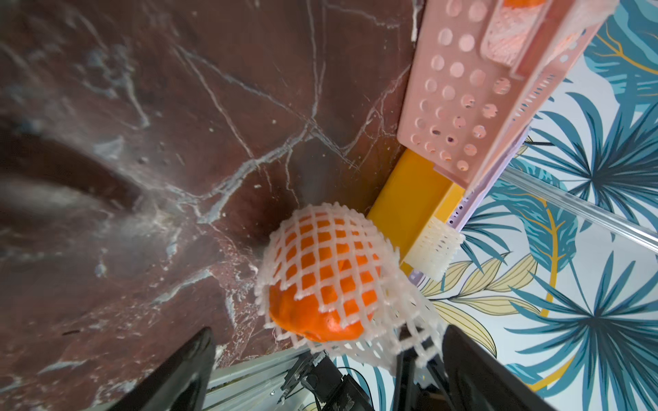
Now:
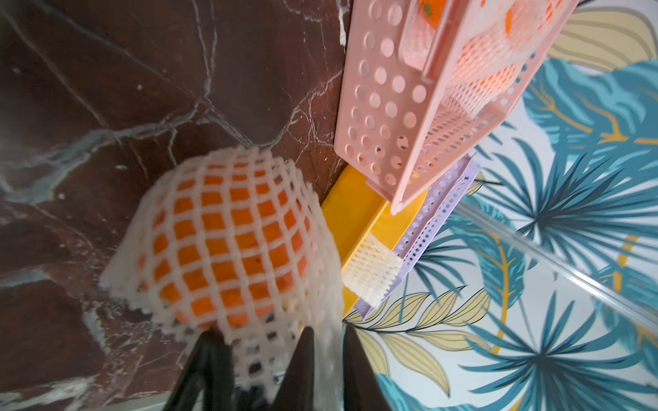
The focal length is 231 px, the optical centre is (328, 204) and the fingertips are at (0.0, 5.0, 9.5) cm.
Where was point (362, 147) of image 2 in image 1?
[431, 136]
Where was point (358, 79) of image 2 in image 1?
[429, 73]
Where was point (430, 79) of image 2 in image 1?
[520, 75]
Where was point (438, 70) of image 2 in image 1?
[530, 66]
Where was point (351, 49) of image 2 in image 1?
[423, 44]
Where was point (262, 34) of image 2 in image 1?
[355, 53]
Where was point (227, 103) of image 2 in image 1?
[326, 118]
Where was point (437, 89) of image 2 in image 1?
[525, 85]
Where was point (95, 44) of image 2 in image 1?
[253, 96]
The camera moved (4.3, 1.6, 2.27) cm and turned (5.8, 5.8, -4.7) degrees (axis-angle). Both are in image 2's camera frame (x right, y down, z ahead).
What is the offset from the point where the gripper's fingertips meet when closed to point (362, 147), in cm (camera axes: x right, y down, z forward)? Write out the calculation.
Same point in image 1: (431, 136)
Lens distortion: small
With the camera's turn undone = (431, 136) rotated by (-5.8, -5.8, 4.7) degrees = (406, 170)
Parallax in x = 406 - 362 = 44 px
Pixels from centre = 406 - 328 = 78 px
Depth = (focal length · move right - pixels from centre · move ahead) / parallax = (231 · 4.3 - 78 · 2.27) / 44 = (993.3 - 177.06) / 44 = 816.24 / 44 = 18.6 cm
Right of the camera ≈ 2.8 cm
Down from the camera ≈ -4.3 cm
From the fingertips = (right, down, depth) - fingertips = (2.8, -4.3, 18.6) - (0.0, 5.0, 9.5) = (2.8, -9.3, 9.1) cm
Between the fingers? no
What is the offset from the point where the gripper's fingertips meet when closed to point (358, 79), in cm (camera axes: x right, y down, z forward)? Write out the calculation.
Same point in image 1: (429, 73)
Lens distortion: small
With the camera's turn undone = (429, 73) rotated by (-5.8, -5.8, 4.7) degrees = (407, 113)
Parallax in x = 407 - 358 = 49 px
Pixels from centre = 407 - 328 = 79 px
Depth = (focal length · move right - pixels from centre · move ahead) / parallax = (231 · 4.3 - 79 · 2.27) / 49 = (993.3 - 179.33) / 49 = 813.97 / 49 = 16.6 cm
Right of the camera ≈ 2.2 cm
Down from the camera ≈ -8.5 cm
From the fingertips = (right, down, depth) - fingertips = (2.2, -8.5, 16.6) - (0.0, 5.0, 9.5) = (2.2, -13.5, 7.1) cm
Between the fingers? no
